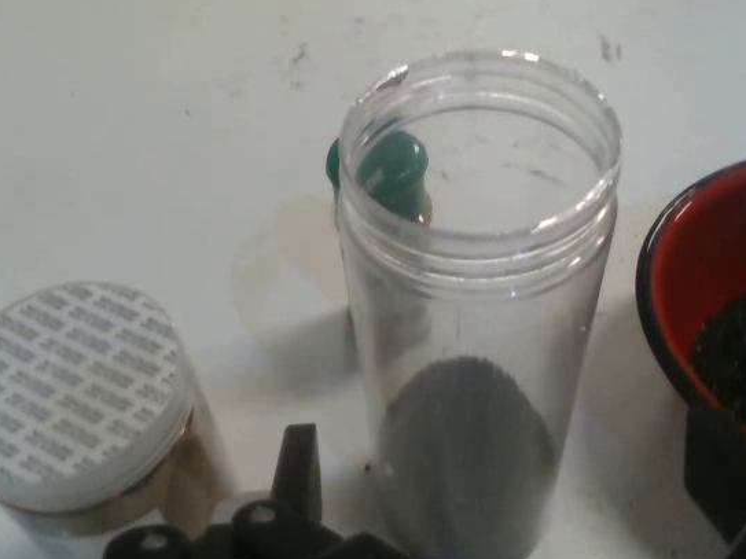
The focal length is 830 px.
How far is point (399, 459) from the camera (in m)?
0.252
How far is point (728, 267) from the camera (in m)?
0.343
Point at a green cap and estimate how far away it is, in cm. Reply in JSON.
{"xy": [390, 173], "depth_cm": 20.7}
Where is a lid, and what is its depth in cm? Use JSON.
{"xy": [66, 400], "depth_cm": 21.7}
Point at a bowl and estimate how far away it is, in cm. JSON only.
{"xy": [710, 252], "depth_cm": 33.4}
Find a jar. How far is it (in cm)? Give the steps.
Location: (470, 404)
Endpoints: (351, 308), (591, 317)
Span in the image = √((591 − 351)² + (317 − 308)²) = 240 px
Physical span ≈ 5.9 cm
Depth = focal length × physical span ÷ span in the image = 830 × 5.9 ÷ 240 = 20.4 cm
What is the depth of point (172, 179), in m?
0.435
